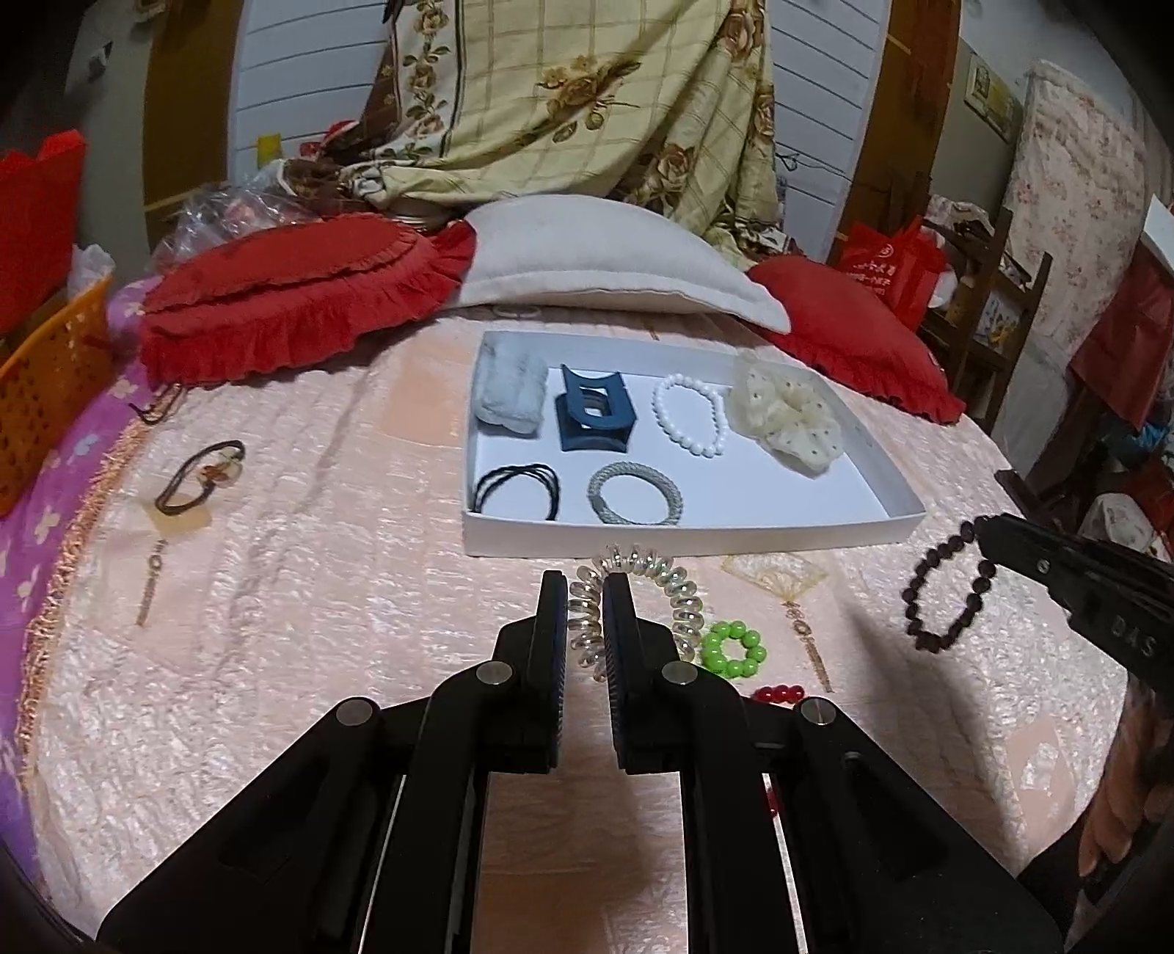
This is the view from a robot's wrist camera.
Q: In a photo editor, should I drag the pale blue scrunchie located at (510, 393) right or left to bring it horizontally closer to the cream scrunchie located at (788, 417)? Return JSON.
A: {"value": "right"}
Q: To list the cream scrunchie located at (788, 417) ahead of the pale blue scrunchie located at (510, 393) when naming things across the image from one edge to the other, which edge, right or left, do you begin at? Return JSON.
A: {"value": "right"}
